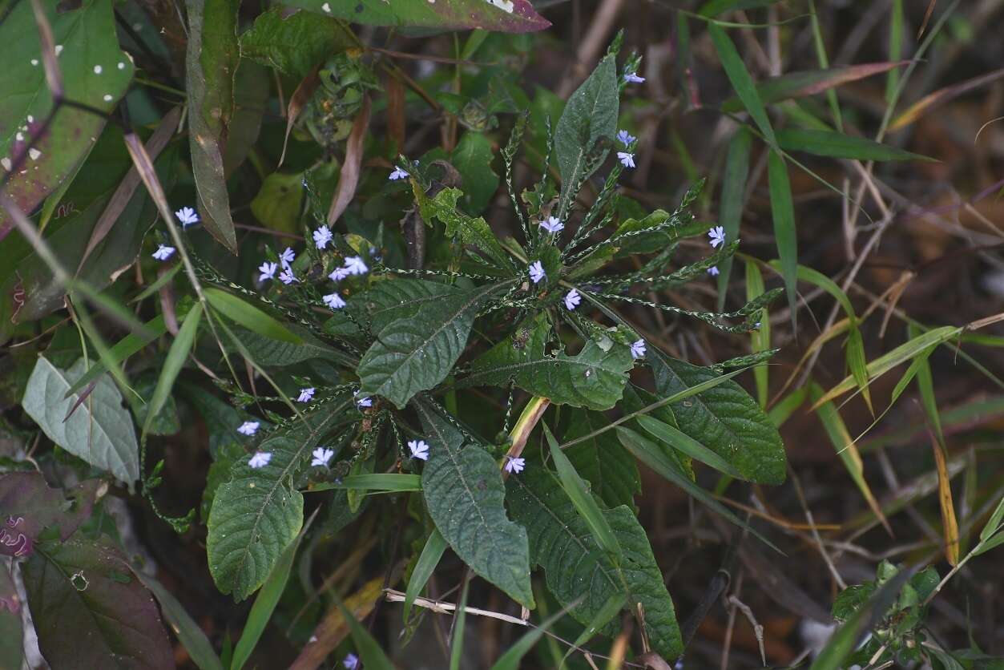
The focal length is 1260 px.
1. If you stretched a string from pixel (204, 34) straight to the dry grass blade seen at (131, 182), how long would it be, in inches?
approximately 3.3 inches
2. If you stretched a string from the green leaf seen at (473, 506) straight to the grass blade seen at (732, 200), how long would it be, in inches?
approximately 9.7 inches
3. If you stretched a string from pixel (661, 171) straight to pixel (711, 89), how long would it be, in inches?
approximately 3.3 inches
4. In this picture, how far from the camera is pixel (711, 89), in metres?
approximately 0.916 metres
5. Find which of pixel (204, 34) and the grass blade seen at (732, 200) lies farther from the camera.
the grass blade seen at (732, 200)
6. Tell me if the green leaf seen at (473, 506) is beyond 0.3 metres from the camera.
yes
